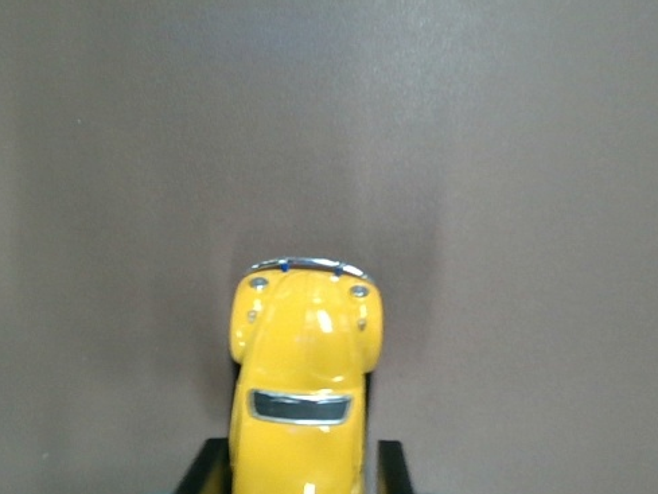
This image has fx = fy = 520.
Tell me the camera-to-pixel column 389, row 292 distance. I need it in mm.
~178 mm.
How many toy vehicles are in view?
One
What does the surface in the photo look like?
It is a plain, smooth, grey-brown surface.
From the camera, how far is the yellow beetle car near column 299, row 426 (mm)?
~141 mm.
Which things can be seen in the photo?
A yellow toy car and two dark gripper fingers
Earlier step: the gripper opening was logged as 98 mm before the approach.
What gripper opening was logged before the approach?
98 mm
